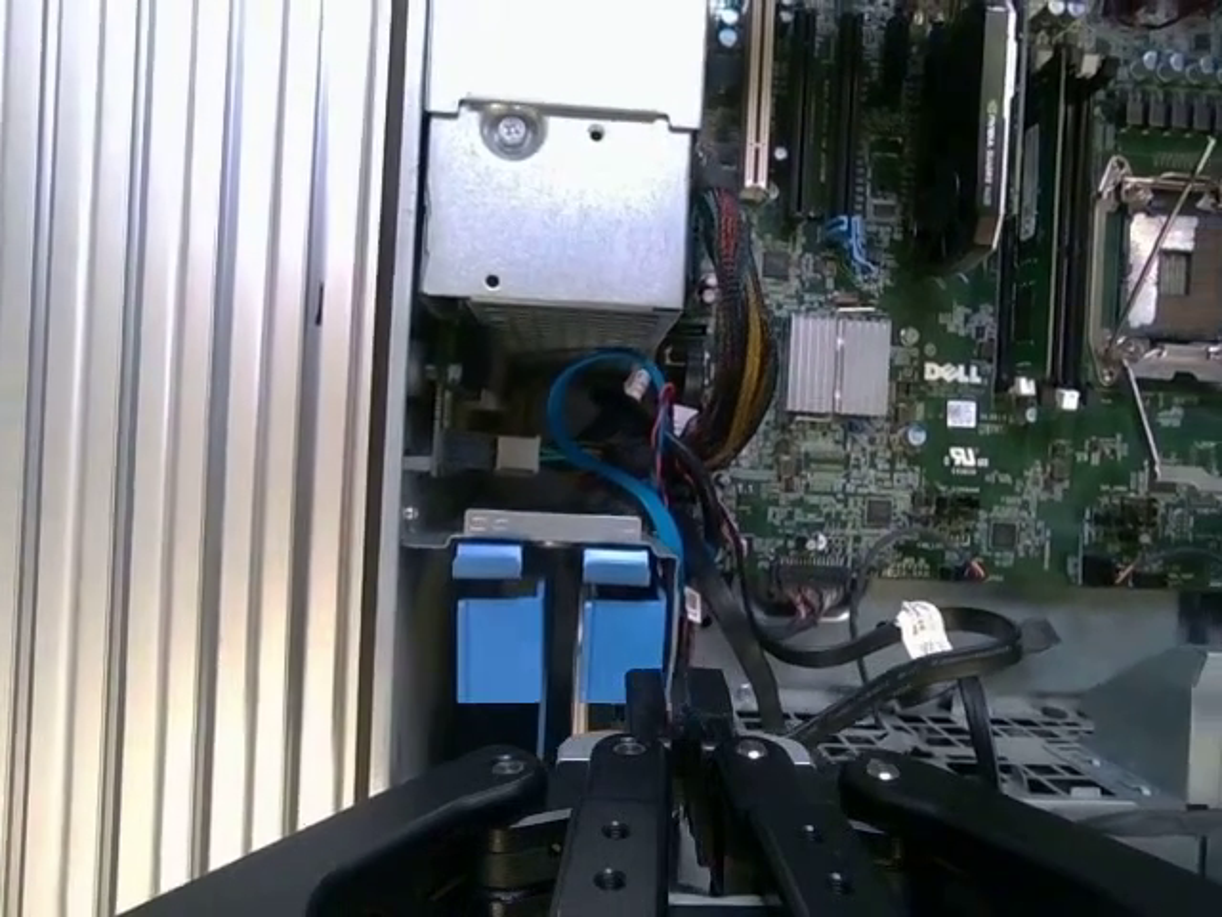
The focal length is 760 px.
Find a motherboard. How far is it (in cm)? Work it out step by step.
Pixel: (951, 402)
Opposite edges: (963, 48), (963, 547)
Size in the image = 547 − 48 = 499 px
True size ≈ 19.9 cm
Depth = focal length × true size ÷ size in the image = 760 × 19.9 ÷ 499 = 30.3 cm
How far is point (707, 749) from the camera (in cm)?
12.6
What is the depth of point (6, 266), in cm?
33.0
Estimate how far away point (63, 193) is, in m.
0.332
